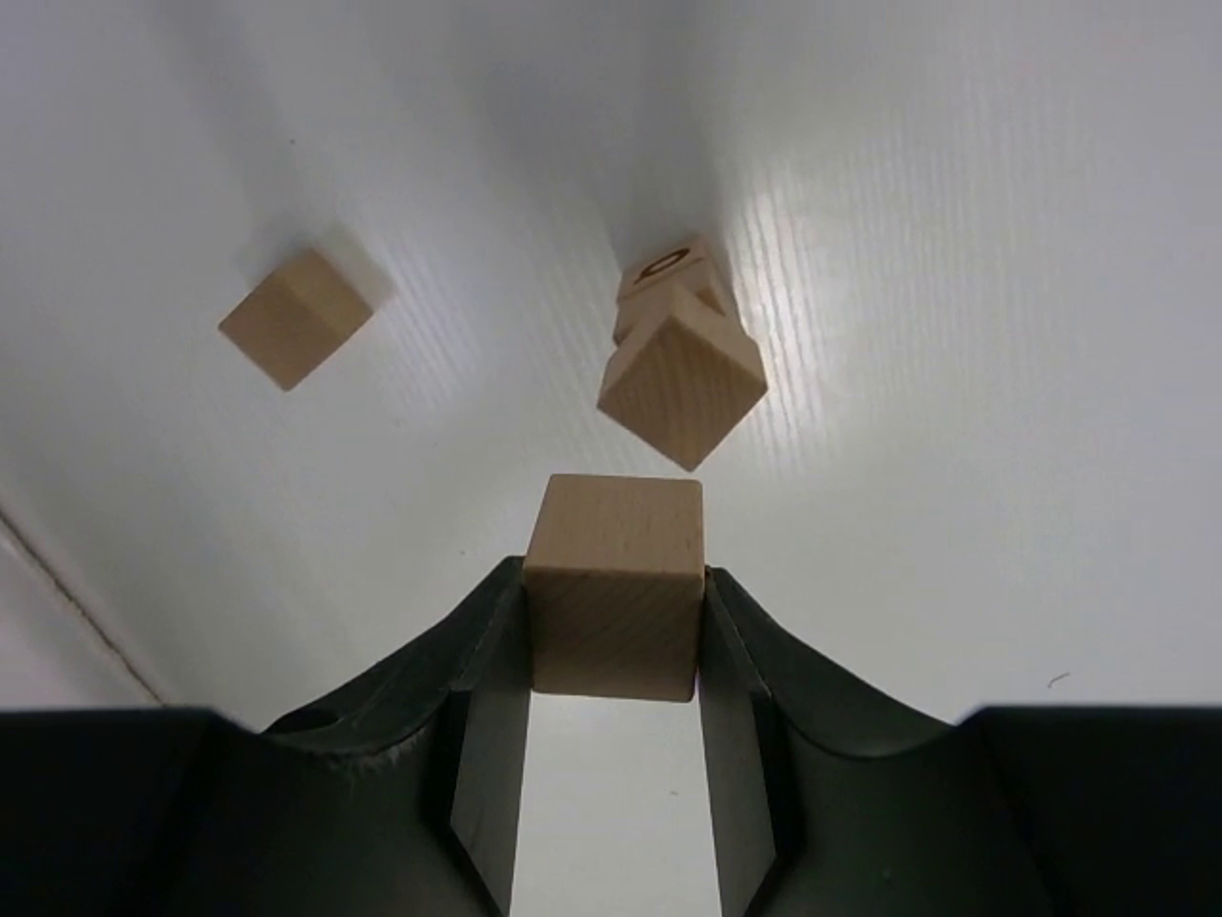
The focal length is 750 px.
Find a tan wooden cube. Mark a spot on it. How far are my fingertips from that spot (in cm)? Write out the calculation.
Where the fingertips would meet: at (610, 577), depth ≈ 14.9 cm
Tan wooden cube: at (684, 377), depth ≈ 17.4 cm
Forward = object depth - fingertip depth = 17.4 - 14.9 = 2.5 cm
Right of the fingertips ≈ 1.7 cm
Down from the fingertips ≈ -4.2 cm
Total distance = √(forward² + right² + down²) = √(2.5² + 1.7² + (-4.2)²) = 5.2 cm
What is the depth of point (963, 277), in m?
0.245
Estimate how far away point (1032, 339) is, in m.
0.254
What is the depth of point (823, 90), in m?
0.220
